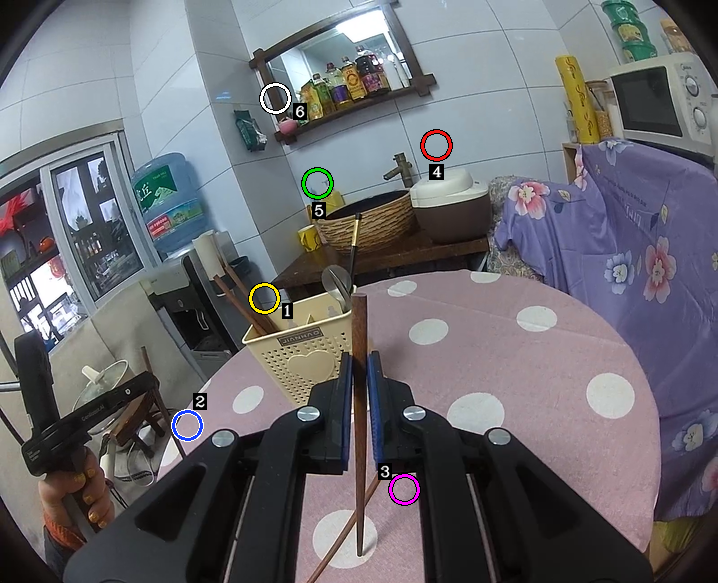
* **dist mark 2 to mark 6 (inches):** 54
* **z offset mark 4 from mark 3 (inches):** 32
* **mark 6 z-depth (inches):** 42
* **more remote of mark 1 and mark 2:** mark 1
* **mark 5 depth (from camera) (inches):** 50
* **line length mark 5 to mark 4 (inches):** 23
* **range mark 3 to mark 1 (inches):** 43
